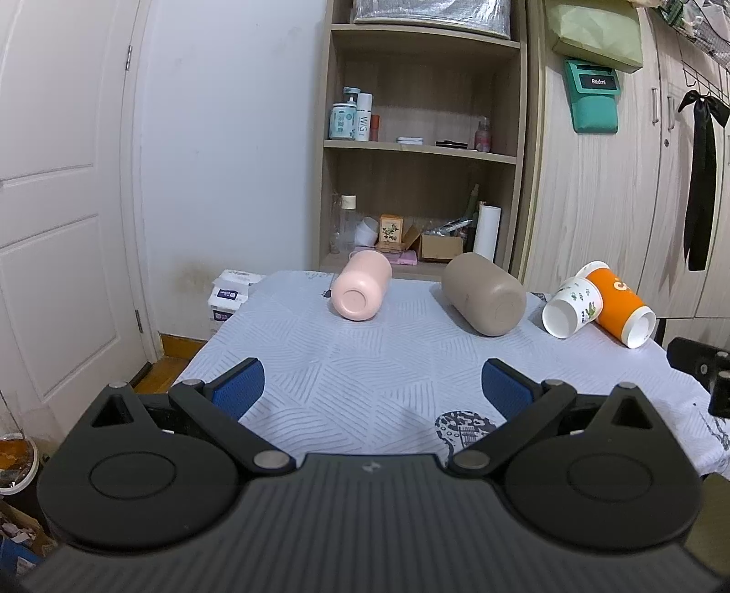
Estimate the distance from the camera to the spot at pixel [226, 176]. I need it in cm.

around 111.5 cm

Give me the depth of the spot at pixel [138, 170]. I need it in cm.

around 110.1 cm

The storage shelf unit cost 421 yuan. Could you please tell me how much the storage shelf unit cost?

421 yuan

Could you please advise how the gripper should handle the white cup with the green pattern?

Grip it gently around its sides so that it doesn't get crushed.

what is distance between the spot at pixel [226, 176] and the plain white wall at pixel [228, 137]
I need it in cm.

around 14.3 cm

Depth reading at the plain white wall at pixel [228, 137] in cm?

around 106.5 cm

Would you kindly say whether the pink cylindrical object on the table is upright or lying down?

It is lying on its side.

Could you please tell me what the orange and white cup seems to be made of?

Paper or cardboard

